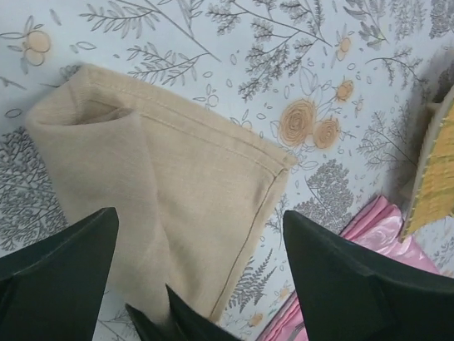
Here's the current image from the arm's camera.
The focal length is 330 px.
- What's the spacing between the jaw tips and the beige napkin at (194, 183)? (Unit: centimeters)
- about 8.8 cm
